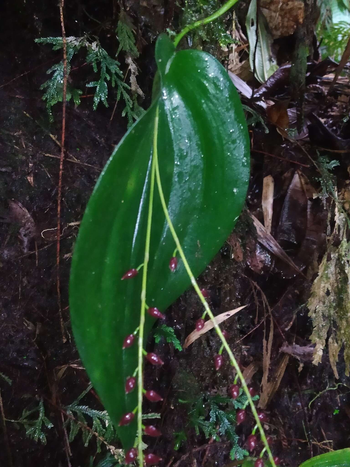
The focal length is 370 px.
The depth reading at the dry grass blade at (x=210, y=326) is 19.6 centimetres.
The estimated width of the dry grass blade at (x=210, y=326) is 0.5 centimetres.
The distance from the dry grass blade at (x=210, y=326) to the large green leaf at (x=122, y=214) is 9.5 centimetres.
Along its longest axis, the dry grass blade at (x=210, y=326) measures 4.0 centimetres.
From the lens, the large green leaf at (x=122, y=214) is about 12.8 centimetres away.
